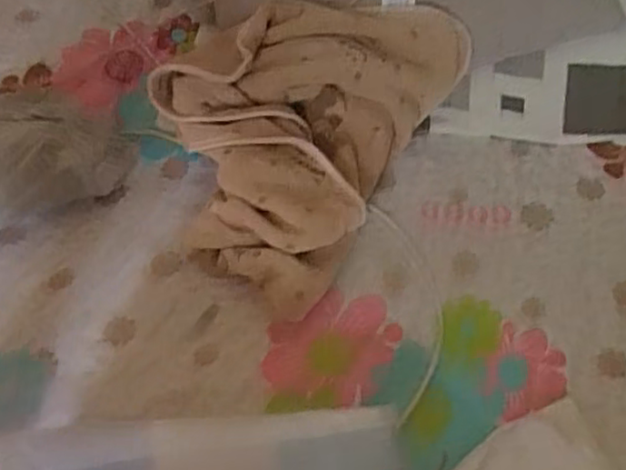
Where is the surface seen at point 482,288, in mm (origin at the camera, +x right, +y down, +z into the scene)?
(147, 46, 612)

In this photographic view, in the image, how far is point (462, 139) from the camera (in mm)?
721

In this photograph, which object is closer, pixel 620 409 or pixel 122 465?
pixel 122 465

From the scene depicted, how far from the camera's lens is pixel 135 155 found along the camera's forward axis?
0.66 metres

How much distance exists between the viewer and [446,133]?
71.9cm

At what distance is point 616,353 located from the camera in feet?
1.92

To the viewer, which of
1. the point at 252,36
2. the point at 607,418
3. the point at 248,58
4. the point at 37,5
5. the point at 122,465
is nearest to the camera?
the point at 122,465

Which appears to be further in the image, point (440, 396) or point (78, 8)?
point (78, 8)

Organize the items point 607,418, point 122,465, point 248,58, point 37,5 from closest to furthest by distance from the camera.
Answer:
1. point 122,465
2. point 607,418
3. point 248,58
4. point 37,5

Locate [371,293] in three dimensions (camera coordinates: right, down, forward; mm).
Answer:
(49, 50, 598)

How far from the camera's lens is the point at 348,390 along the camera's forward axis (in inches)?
21.33

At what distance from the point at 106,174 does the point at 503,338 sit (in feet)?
1.22

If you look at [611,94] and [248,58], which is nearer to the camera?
[248,58]

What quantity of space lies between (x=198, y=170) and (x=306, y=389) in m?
0.24

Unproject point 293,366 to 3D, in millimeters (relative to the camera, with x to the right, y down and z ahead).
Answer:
(-16, 104, 548)

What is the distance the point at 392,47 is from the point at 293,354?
295mm

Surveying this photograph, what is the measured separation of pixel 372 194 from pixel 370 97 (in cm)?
9.0

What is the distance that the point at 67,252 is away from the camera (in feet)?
1.95

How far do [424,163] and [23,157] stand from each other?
377 mm

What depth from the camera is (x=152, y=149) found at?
0.66 m

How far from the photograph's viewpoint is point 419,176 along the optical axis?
684mm

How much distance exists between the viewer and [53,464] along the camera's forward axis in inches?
16.17
